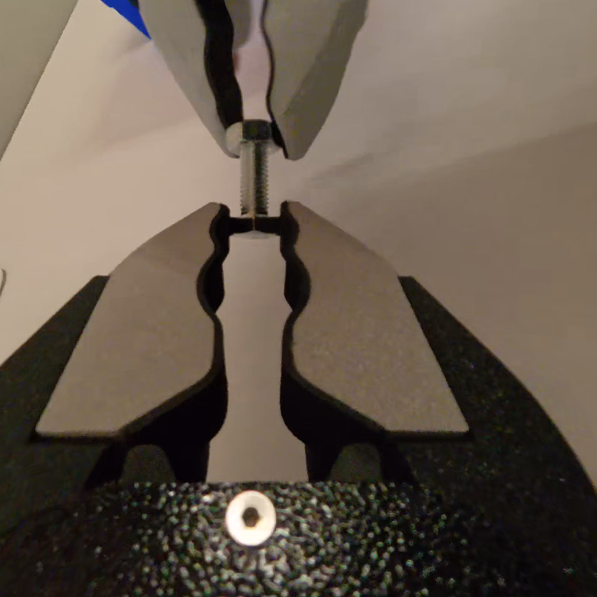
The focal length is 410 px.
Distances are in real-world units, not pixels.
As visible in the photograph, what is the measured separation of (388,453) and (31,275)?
38.7cm

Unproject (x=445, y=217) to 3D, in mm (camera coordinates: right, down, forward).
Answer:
(58, -35, 170)

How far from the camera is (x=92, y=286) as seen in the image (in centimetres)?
8.9

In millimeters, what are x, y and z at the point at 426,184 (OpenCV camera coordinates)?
(54, -51, 178)

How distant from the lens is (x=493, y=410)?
7.5 centimetres

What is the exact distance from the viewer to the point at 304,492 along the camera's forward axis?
0.058 m

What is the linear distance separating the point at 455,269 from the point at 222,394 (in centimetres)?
11.4

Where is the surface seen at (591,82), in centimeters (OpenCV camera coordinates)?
(11.0, -8.4, 15.8)

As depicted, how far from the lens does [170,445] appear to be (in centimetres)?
7.0

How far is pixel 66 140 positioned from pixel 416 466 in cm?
51.4

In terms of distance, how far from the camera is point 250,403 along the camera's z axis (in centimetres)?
18.8

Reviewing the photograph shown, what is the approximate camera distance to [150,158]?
312 mm

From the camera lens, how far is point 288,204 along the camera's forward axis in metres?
0.123

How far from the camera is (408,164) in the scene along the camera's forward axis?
0.186 meters

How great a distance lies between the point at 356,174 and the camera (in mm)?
199
